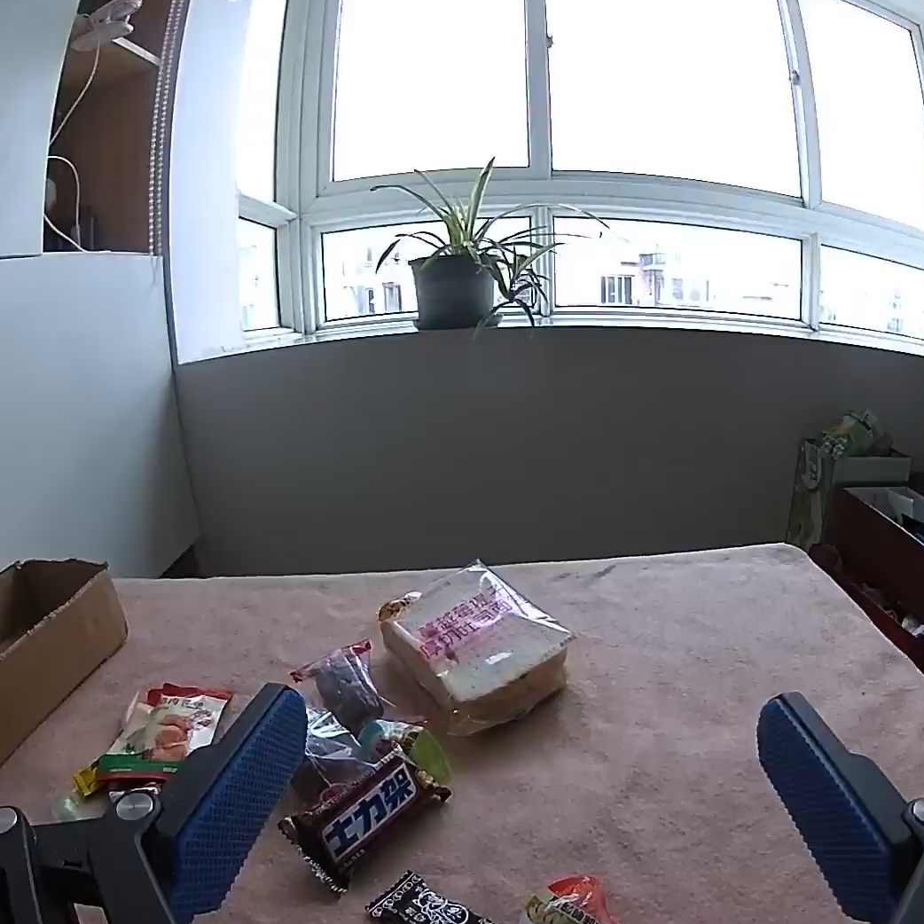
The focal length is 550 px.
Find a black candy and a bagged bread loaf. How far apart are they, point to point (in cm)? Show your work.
Black candy: at (434, 923), depth: about 17.3 cm
Bagged bread loaf: at (475, 655), depth: about 30.9 cm
Difference in the image plane: about 8.4 cm
Depth difference = 30.9 - 17.3 = 13.6 cm
Total distance = sqrt(difference in the image plane^2 + depth difference^2) = sqrt(8.4^2 + 13.6^2) = 16.0 cm
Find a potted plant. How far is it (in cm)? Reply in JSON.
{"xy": [453, 278], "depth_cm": 77.6}
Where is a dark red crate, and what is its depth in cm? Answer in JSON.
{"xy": [915, 562], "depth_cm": 61.7}
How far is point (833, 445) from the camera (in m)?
0.815
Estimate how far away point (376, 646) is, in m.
0.371
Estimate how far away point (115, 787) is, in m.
0.219
